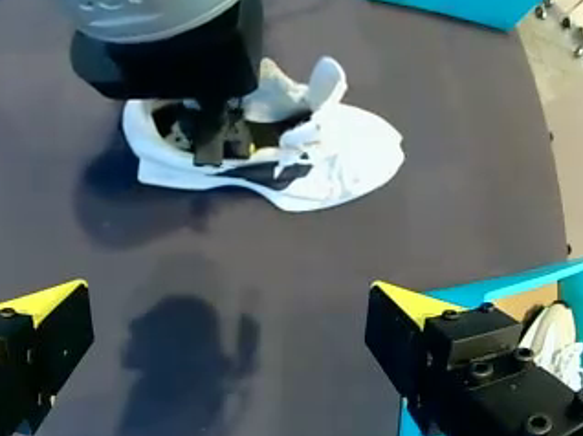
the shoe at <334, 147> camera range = 369 mm
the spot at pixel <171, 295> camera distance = 374 mm
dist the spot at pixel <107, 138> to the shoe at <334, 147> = 241 mm
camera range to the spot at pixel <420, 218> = 457 mm
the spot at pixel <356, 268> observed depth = 427 mm
